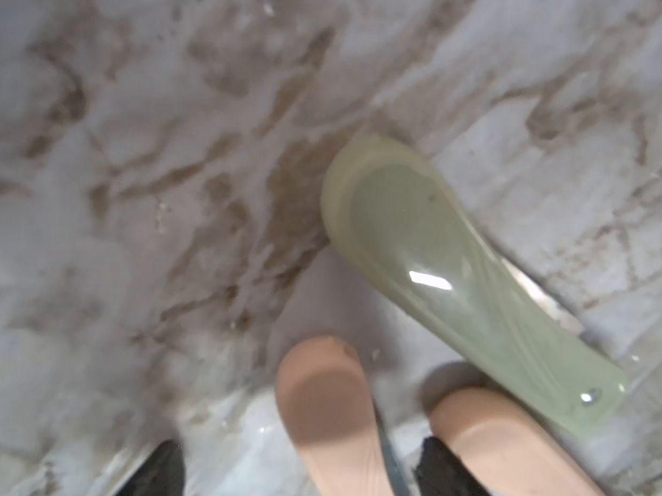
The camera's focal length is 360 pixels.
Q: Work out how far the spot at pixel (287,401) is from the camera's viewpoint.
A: 3.1 in
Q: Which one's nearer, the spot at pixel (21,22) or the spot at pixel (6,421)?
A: The spot at pixel (21,22)
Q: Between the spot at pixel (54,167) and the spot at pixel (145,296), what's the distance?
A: 1.1 in
